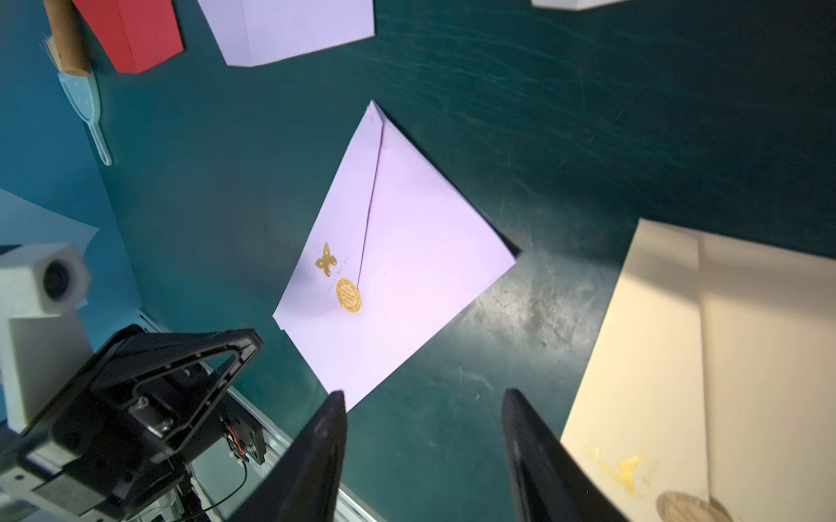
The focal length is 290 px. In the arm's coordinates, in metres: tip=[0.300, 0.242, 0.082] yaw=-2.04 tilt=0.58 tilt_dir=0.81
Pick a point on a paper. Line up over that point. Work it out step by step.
Paper: pixel (262, 31)
Going straight down, the gripper lands at: (492, 312)
Error right in the image ~ -0.157 m
Error up in the image ~ 0.139 m
Image right, in the arm's axes = (cos(yaw), sin(yaw)) = (cos(-2.04), sin(-2.04)) = (-0.452, -0.892)
Image up, in the arm's axes = (-sin(yaw), cos(yaw)) = (0.892, -0.452)
Move = error right * image right + error up * image up = -0.157 * (-0.452, -0.892) + 0.139 * (0.892, -0.452) = (0.195, 0.077) m
New position = tip + move = (0.300, 0.242) + (0.195, 0.077) = (0.495, 0.319) m
Distance to move = sqrt(0.195**2 + 0.077**2) = 0.210 m
Lined up to begin with (within 0.02 m)? 0.210 >= 0.02, so no
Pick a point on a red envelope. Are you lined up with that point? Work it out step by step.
Red envelope: pixel (135, 26)
Going straight down, the gripper lands at: (492, 312)
Error right in the image ~ -0.356 m
Error up in the image ~ 0.173 m
Image right, in the arm's axes = (cos(yaw), sin(yaw)) = (cos(-2.04), sin(-2.04)) = (-0.452, -0.892)
Image up, in the arm's axes = (-sin(yaw), cos(yaw)) = (0.892, -0.452)
Move = error right * image right + error up * image up = -0.356 * (-0.452, -0.892) + 0.173 * (0.892, -0.452) = (0.315, 0.239) m
New position = tip + move = (0.300, 0.242) + (0.315, 0.239) = (0.615, 0.481) m
Distance to move = sqrt(0.315**2 + 0.239**2) = 0.395 m
Lined up (within 0.02 m)? 0.395 >= 0.02, so no
